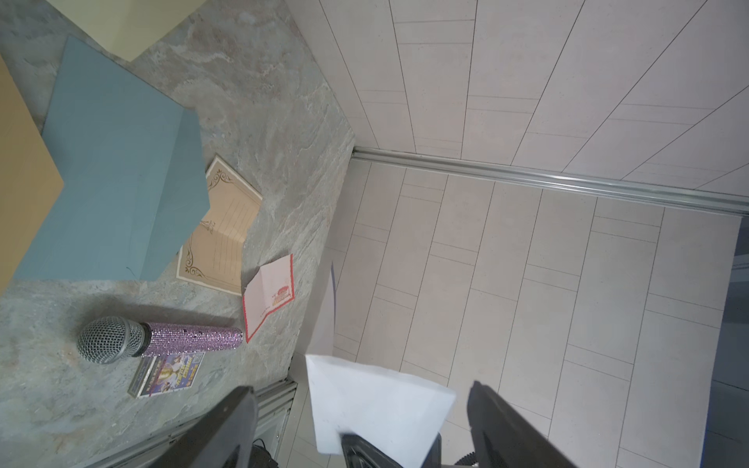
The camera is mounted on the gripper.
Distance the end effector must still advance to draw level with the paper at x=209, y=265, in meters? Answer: About 0.288 meters, forward only.
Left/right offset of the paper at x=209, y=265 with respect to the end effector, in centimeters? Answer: Probably 24.0 centimeters left.
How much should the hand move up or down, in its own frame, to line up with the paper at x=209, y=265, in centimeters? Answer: Go 12.1 centimeters down.
